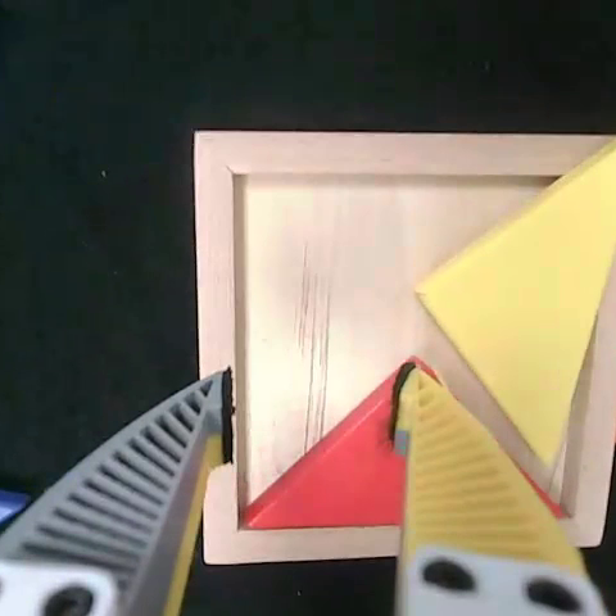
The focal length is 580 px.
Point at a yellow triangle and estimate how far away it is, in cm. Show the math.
Location: (516, 300)
Endpoints: (459, 255), (600, 296)
Span in the image = √((600 - 459)² + (296 - 255)²) = 147 px
Physical span ≈ 4.1 cm
Depth = focal length × physical span / span in the image = 580 × 4.1 / 147 = 16.2 cm
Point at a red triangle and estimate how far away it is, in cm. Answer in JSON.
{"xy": [347, 480], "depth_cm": 16.1}
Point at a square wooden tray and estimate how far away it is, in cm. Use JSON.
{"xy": [321, 227], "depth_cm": 15.1}
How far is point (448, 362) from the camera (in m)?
0.16
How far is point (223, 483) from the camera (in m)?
0.16
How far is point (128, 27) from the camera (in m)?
0.15
